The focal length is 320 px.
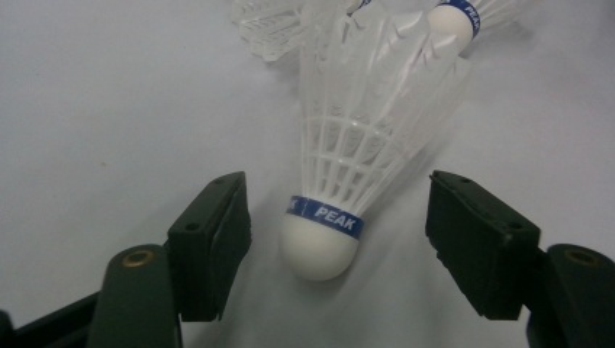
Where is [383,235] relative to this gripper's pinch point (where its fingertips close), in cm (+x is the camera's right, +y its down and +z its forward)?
(2.0, 1.6, 0.8)

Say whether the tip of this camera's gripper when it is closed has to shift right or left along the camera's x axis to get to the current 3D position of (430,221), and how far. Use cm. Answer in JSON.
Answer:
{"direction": "right", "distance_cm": 2.7}

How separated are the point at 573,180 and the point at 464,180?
96mm

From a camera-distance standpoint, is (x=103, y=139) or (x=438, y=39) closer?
(x=438, y=39)

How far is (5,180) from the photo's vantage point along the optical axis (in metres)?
0.114

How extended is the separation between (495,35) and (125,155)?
20.9 centimetres

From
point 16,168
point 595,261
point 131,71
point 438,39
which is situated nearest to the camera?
point 595,261

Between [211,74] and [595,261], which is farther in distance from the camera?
[211,74]

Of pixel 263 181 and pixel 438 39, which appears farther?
pixel 263 181

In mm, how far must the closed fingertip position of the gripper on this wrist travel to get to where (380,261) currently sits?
31

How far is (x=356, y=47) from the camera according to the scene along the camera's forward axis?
9.6 centimetres

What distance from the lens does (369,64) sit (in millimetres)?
94

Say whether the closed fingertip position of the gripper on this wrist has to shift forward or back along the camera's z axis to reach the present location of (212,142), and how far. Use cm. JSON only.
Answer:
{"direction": "forward", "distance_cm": 1.8}

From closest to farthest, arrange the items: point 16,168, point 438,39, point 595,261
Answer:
1. point 595,261
2. point 438,39
3. point 16,168

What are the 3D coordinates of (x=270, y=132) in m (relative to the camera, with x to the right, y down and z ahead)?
(-0.016, -0.018, 0.137)

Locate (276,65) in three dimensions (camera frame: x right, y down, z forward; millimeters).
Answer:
(-16, -53, 155)

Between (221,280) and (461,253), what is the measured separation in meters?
0.058

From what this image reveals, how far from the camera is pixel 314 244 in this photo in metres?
0.093

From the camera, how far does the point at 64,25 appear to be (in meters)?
0.151

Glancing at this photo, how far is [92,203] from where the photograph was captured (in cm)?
11.4

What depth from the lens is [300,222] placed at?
9.5cm

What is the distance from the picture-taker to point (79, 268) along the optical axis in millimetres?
104

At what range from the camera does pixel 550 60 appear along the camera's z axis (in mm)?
182

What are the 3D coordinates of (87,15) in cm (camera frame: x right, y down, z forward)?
(-11.0, -7.9, 15.6)

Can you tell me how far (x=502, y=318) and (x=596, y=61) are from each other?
0.199 meters

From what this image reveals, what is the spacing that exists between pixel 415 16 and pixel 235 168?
83 mm

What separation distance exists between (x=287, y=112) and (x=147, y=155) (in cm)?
6.2
